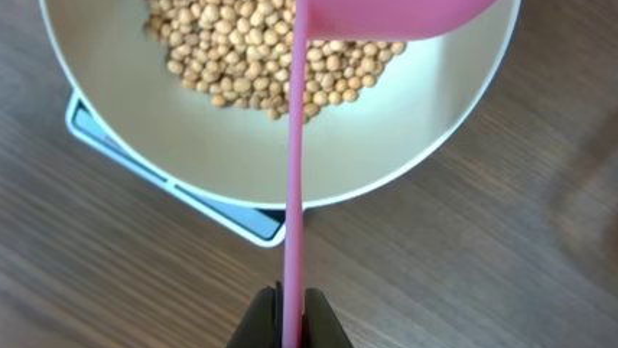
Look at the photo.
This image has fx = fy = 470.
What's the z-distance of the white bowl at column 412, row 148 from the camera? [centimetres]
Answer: 17.3 centimetres
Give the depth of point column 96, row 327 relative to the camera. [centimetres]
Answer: 34.9 centimetres
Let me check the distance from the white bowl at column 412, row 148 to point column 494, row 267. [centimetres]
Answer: 16.2 centimetres
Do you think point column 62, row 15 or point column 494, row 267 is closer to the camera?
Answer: point column 62, row 15
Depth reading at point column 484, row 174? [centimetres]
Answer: 27.7 centimetres
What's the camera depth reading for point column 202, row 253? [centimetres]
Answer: 31.6 centimetres
